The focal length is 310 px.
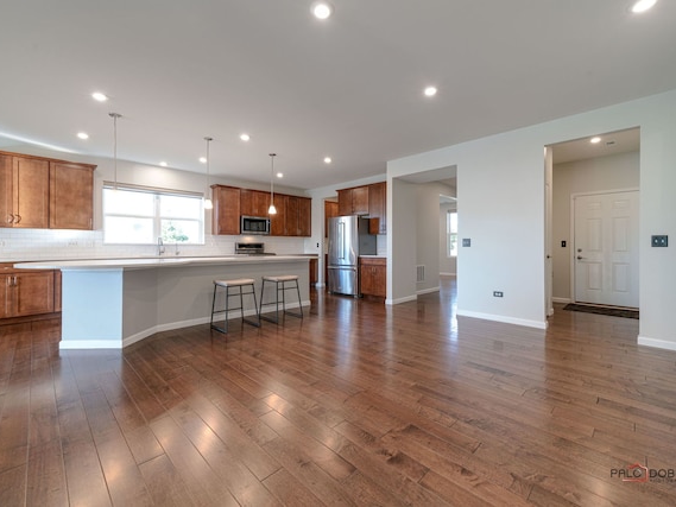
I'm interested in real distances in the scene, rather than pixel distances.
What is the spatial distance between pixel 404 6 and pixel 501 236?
10.9ft

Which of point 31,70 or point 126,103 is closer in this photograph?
point 31,70

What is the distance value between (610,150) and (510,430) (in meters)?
5.44

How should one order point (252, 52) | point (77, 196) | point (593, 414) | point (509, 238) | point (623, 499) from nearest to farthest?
point (623, 499), point (593, 414), point (252, 52), point (509, 238), point (77, 196)

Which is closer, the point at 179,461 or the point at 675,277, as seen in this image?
the point at 179,461

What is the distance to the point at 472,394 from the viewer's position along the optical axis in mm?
2240

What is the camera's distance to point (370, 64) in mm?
2685

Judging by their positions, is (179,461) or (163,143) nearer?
(179,461)

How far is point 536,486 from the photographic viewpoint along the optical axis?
1.38 meters

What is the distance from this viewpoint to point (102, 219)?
558 centimetres

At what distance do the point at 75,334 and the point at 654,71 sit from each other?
20.7ft

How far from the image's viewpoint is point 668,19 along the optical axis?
6.99 ft

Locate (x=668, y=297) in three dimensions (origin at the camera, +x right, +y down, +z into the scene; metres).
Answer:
(3.45, 0.46, 3.11)

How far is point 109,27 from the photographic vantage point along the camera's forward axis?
2.25 m

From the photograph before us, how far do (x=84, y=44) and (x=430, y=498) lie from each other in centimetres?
376

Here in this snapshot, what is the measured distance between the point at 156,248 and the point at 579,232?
8.15 meters

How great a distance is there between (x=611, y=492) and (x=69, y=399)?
329 cm

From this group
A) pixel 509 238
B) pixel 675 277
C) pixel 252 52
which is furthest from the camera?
pixel 509 238

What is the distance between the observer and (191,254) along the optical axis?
260 inches

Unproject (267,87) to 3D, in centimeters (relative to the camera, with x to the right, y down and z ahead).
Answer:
(-70, -166, 307)

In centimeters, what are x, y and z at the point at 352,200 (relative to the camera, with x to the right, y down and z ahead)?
(33, -122, 696)

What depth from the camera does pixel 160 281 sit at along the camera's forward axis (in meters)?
4.01

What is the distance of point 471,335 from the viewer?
12.2ft
